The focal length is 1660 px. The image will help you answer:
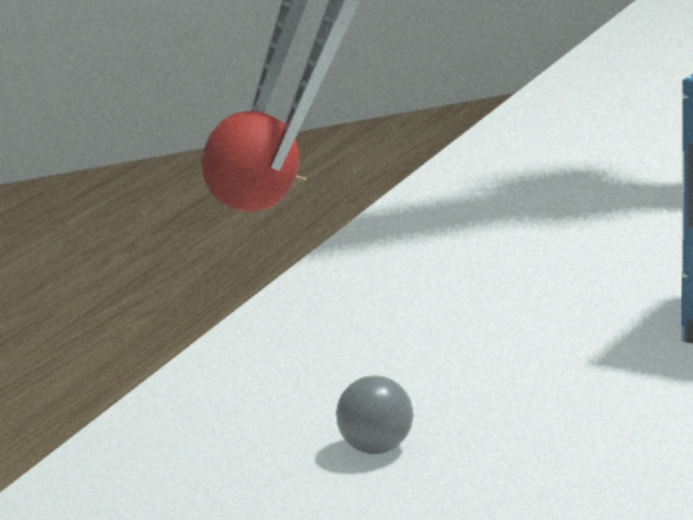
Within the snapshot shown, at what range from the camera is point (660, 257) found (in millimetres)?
1168

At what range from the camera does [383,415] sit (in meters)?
0.89

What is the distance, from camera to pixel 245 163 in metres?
1.08

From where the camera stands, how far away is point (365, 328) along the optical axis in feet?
3.55

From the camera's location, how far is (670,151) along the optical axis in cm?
140.1

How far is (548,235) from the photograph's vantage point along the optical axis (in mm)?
1226

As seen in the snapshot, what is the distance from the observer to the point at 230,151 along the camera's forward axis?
1087 millimetres

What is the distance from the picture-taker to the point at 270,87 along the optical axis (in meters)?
1.15

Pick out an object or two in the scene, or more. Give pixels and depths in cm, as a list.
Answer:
- ball [374, 415]: 89.1 cm

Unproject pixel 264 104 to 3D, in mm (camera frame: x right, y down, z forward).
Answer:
(-57, -107, 1147)
